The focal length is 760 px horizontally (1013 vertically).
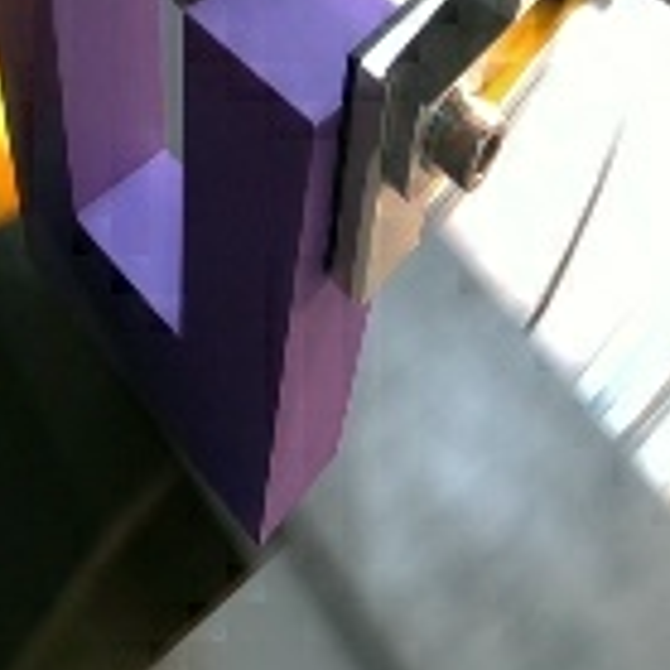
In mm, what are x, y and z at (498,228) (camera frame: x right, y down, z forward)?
(118, -58, 568)

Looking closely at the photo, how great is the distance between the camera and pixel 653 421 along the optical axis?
0.508 m

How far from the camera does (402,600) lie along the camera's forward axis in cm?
35.8

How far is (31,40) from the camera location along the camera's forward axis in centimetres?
16.1

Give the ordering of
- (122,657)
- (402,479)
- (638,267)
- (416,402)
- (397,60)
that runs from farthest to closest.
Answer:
(638,267) > (416,402) > (402,479) > (122,657) > (397,60)

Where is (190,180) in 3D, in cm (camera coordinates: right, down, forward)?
(-2.7, -2.1, 13.8)

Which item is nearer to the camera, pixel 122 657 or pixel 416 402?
pixel 122 657

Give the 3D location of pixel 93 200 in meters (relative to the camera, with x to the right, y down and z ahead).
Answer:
(-0.060, -0.025, 0.184)

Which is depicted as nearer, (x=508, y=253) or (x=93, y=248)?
(x=93, y=248)

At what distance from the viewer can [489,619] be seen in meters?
0.366

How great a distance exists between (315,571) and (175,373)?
0.197 metres

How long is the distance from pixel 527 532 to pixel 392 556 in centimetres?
7.7

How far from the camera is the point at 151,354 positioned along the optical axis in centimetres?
18.0

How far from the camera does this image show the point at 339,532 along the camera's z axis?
365mm

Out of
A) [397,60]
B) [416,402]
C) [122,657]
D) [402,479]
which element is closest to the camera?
[397,60]

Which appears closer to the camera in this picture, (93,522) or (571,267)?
(93,522)

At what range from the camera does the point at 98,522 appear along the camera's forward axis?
0.126m

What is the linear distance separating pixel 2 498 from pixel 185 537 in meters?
0.071

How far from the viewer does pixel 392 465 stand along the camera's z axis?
393 millimetres

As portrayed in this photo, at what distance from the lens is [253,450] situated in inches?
6.41

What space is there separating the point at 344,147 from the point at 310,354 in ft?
0.132

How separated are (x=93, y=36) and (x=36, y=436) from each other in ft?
0.234

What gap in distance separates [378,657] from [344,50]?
261 millimetres
